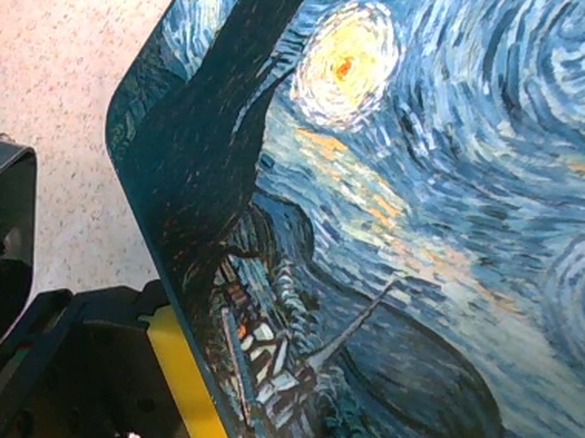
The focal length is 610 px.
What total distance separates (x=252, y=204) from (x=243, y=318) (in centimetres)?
2.3

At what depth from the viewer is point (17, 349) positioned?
15.8 cm

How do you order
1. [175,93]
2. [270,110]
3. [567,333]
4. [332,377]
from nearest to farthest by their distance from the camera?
[567,333] < [332,377] < [270,110] < [175,93]

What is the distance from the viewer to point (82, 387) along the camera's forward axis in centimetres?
15.9

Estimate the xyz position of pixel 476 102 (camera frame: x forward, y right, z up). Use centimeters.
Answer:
(9.4, 2.8, 1.7)

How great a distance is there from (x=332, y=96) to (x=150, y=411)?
0.355ft

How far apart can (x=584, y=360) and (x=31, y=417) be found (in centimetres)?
11.9

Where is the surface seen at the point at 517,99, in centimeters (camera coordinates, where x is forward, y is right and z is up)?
(8.9, 3.2, 1.7)

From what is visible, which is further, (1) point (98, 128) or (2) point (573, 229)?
(1) point (98, 128)

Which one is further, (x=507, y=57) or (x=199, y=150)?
(x=199, y=150)

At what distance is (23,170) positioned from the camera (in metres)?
0.124

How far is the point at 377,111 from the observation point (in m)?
0.105

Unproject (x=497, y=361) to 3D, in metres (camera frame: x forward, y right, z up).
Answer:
(0.082, 0.028, -0.020)

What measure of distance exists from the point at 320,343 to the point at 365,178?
0.029m

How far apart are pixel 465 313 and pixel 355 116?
0.133ft

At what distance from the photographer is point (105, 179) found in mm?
302

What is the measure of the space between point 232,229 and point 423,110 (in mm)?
45

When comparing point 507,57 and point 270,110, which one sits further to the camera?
point 270,110

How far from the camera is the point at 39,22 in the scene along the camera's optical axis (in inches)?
15.70

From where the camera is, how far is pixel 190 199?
0.134 metres

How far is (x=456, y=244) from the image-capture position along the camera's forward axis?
0.299 feet

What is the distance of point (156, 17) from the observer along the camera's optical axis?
0.989 feet

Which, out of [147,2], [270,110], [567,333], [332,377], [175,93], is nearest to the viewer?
[567,333]
